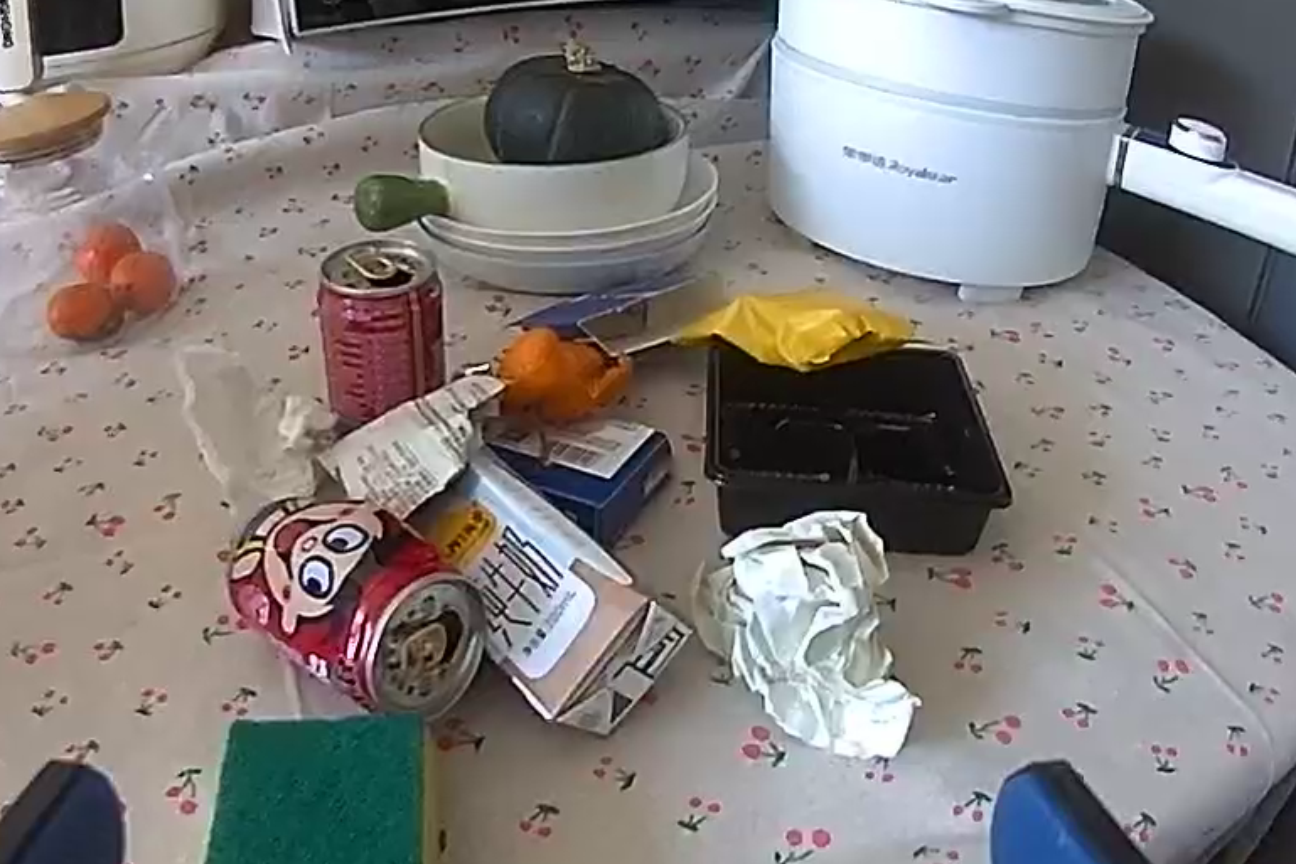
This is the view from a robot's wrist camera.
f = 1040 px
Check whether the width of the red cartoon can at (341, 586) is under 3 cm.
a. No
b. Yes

a. No

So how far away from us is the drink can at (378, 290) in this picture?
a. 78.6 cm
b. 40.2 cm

b. 40.2 cm

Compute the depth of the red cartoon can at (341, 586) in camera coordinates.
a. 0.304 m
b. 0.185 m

a. 0.304 m

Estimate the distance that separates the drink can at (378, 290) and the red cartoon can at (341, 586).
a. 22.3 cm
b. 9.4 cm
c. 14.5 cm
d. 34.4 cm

c. 14.5 cm

